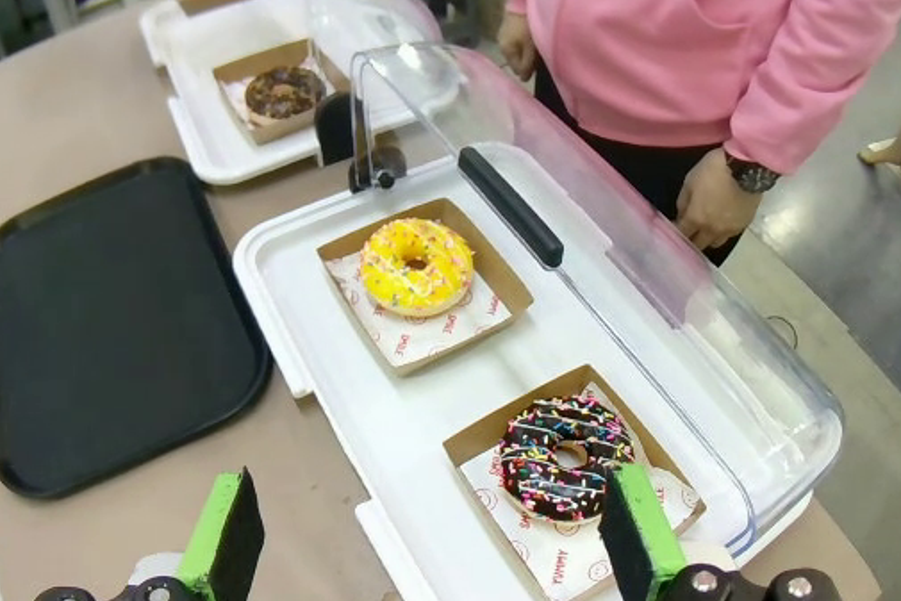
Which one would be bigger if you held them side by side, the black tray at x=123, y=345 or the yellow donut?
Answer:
The black tray
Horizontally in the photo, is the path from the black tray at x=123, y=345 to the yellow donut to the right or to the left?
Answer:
Right
